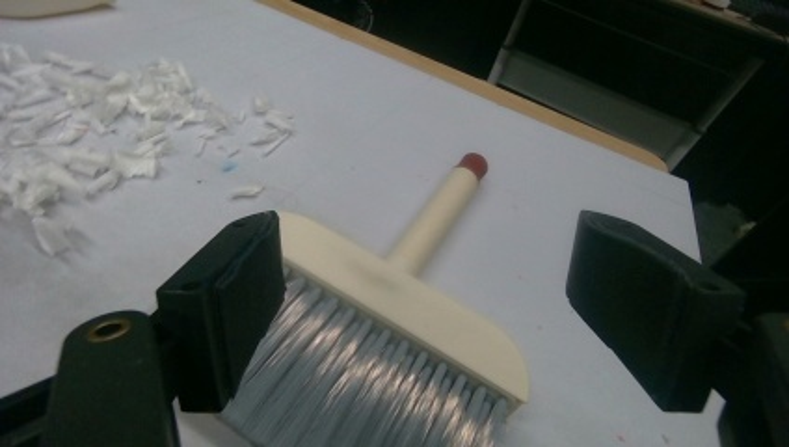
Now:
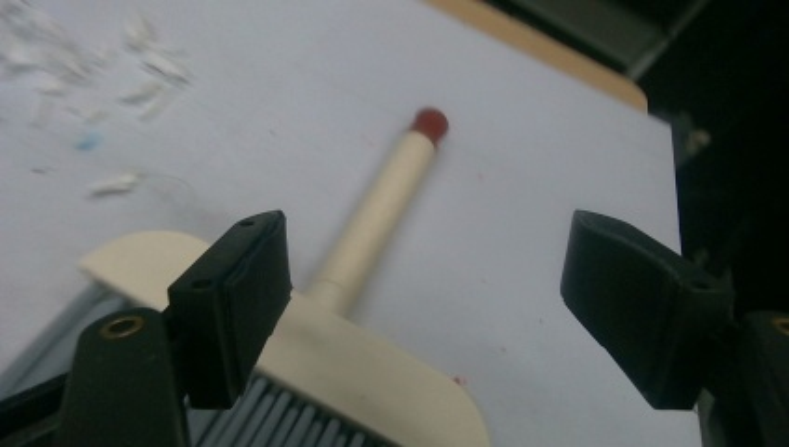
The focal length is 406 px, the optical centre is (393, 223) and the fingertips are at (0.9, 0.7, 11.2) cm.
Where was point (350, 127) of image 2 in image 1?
[411, 165]
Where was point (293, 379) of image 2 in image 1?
[375, 307]
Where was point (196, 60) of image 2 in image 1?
[299, 121]
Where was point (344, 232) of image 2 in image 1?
[409, 230]
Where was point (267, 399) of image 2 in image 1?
[354, 324]
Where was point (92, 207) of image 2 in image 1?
[232, 205]
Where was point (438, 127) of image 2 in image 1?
[480, 166]
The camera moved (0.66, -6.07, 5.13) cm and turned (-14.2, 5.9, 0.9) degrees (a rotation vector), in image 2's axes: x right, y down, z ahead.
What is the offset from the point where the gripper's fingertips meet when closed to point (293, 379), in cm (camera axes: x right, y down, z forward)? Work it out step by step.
Same point in image 1: (375, 307)
Lens distortion: small
Without the rotation = (375, 307) rotated by (14.2, -5.9, -0.9) degrees = (334, 206)
Disparity in y = 206 - 379 = -173 px
Pixels from centre = 206 - 223 = -17 px
Depth = (focal length * move down - pixels from centre * move ahead) / disparity = (406 * (-6.07) - (-17) * 5.13) / (-173) = (-2464.42 - (-87.21)) / (-173) = -2377.21 / (-173) = 13.7 cm
Right of the camera = (x - centre x) * depth / focal length = (293 - 393) * 13.7 / 406 = -3.4 cm
Down from the camera = (y - centre y) * depth / focal length = (379 - 223) * 13.7 / 406 = 5.3 cm
Offset = (right, down, depth) - fingertips = (-3.4, 5.3, 13.7) - (0.9, 0.7, 11.2) = (-4.3, 4.6, 2.5) cm
Between the fingers? no
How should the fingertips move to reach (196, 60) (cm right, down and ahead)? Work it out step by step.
Same point in image 1: (299, 121)
Lens distortion: small
Without the rotation = (299, 121) rotated by (14.2, -5.9, -0.9) degrees = (238, 1)
Disparity in y = 1 - 60 = -59 px
Pixels from centre = 1 - 223 = -222 px
Depth = (focal length * move down - pixels from centre * move ahead) / disparity = (406 * (-6.07) - (-222) * 5.13) / (-59) = (-2464.42 - (-1138.86)) / (-59) = -1325.56 / (-59) = 22.5 cm
Right of the camera ~ -11.0 cm
Down from the camera ~ -9.1 cm
Offset = (right, down, depth) - fingertips = (-11.0, -9.1, 22.5) - (0.9, 0.7, 11.2) = (-11.9, -9.8, 11.3) cm
Between the fingers? no
